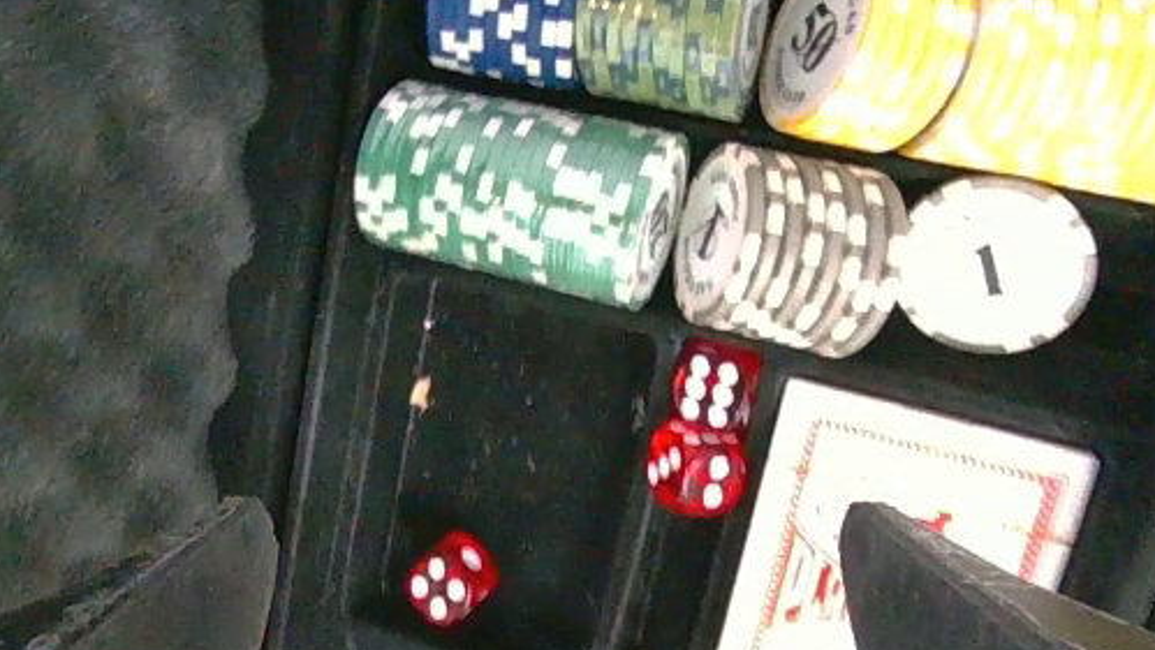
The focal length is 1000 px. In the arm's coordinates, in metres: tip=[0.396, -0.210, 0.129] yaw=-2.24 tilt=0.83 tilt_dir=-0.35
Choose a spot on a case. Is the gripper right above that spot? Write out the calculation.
Case: at (503, 461)
Spot straight below the gripper: (670, 443)
Offset right in the picture ~ -0.050 m
Offset up in the picture ~ -0.010 m
Picture right, in the arm's axes = (cos(yaw), sin(yaw)) = (cos(-2.24), sin(-2.24)) = (-0.620, -0.784)
Picture up, in the arm's axes = (-sin(yaw), cos(yaw)) = (0.784, -0.620)
Move = offset right * picture right + offset up * picture up = -0.050 * (-0.620, -0.784) + (-0.010) * (0.784, -0.620) = (0.023, 0.045) m
Goal = tip + move = (0.396, -0.210) + (0.023, 0.045) = (0.419, -0.165) m
Length of the move = sqrt(0.023**2 + 0.045**2) = 0.051 m
Lined up (within 0.02 m)? 0.051 >= 0.02, so no
